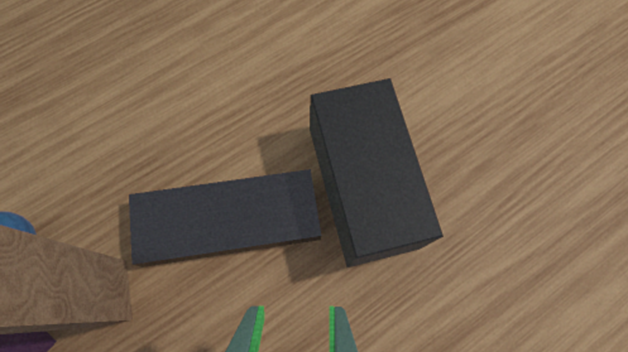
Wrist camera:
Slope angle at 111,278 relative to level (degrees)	90
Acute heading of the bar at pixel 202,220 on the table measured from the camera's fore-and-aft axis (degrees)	78
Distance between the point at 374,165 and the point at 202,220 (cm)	9
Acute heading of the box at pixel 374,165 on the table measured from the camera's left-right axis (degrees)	76
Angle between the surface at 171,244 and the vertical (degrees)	90
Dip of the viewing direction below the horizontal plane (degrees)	71
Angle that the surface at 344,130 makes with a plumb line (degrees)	90
